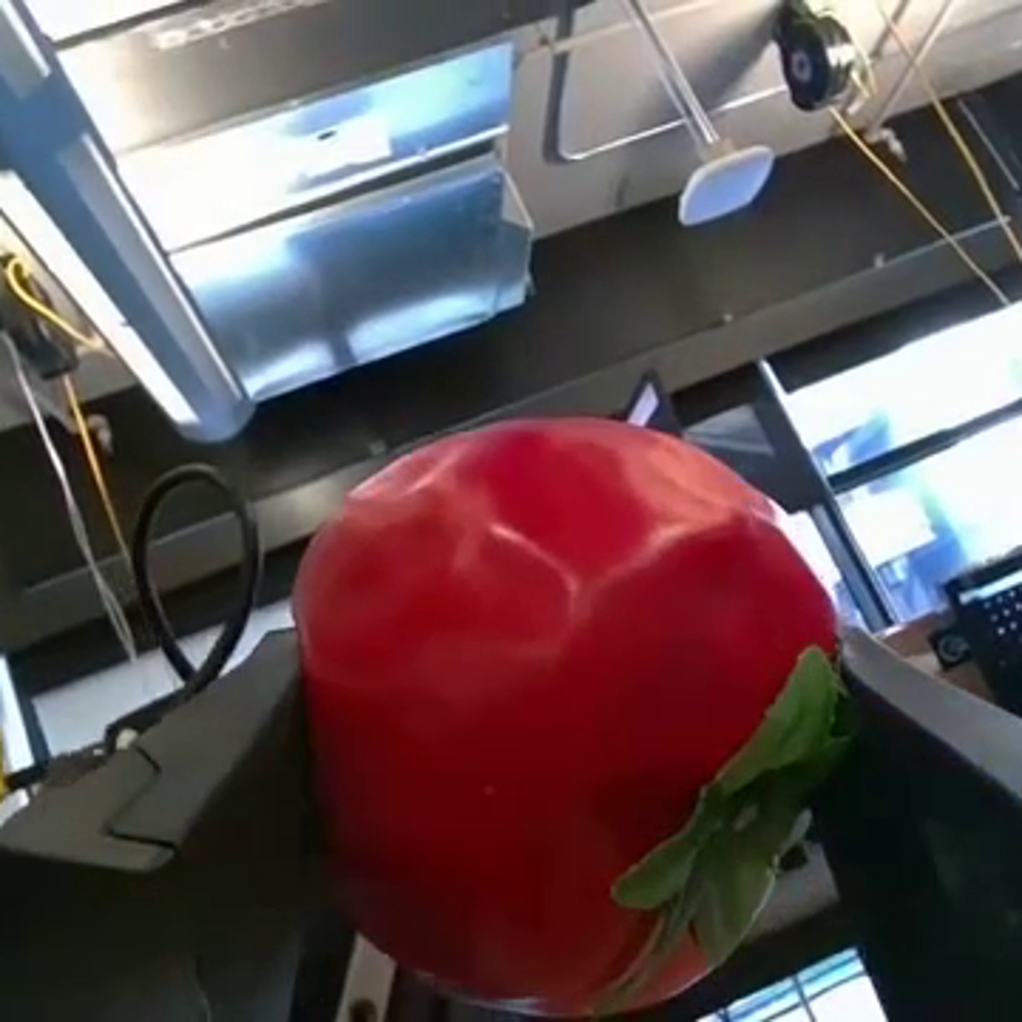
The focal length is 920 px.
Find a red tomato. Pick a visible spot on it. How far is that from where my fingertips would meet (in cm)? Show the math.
Where the fingertips would meet: pixel (585, 672), depth ≈ 10.9 cm
Red tomato: pixel (566, 608), depth ≈ 8.4 cm
Forward = object depth - fingertip depth = 8.4 - 10.9 = -2.5 cm
Right of the fingertips ≈ -0.4 cm
Down from the fingertips ≈ -1.0 cm
Total distance = √(forward² + right² + down²) = √((-2.5)² + (-0.4)² + (-1.0)²) = 2.7 cm
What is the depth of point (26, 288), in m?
2.99
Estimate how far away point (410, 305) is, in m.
3.45
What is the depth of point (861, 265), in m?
3.93
